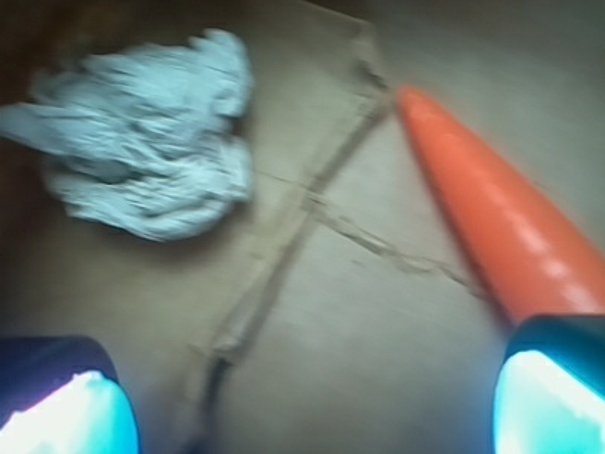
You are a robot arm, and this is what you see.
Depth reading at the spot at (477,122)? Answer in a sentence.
The distance between the lens and the spot at (477,122) is 0.15 meters.
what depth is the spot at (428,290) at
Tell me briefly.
The spot at (428,290) sits 0.14 meters from the camera.
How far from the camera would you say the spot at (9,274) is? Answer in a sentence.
The distance from the camera to the spot at (9,274) is 0.15 meters.
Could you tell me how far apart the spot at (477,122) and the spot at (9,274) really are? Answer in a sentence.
In the real scene, the spot at (477,122) and the spot at (9,274) are separated by 0.15 meters, point to point.
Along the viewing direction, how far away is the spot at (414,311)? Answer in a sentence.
From the viewpoint of this photo, the spot at (414,311) is 0.14 meters away.
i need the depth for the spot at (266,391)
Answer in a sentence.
The range from the camera to the spot at (266,391) is 0.14 meters.
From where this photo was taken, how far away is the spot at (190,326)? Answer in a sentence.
The estimated depth of the spot at (190,326) from the camera is 0.14 meters.
